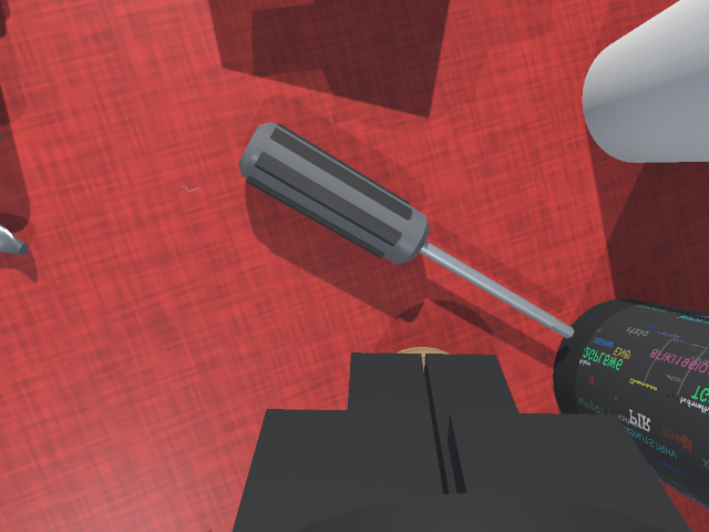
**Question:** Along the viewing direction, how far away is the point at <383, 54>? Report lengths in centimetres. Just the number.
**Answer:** 19.8

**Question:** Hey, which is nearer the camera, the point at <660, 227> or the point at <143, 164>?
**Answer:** point at <143, 164>

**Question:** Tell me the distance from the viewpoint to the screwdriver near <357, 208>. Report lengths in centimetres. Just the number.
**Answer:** 17.8

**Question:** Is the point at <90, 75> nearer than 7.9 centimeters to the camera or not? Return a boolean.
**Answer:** false

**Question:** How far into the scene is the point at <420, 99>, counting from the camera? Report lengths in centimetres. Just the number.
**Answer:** 20.3

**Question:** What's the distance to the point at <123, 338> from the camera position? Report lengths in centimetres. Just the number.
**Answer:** 18.5

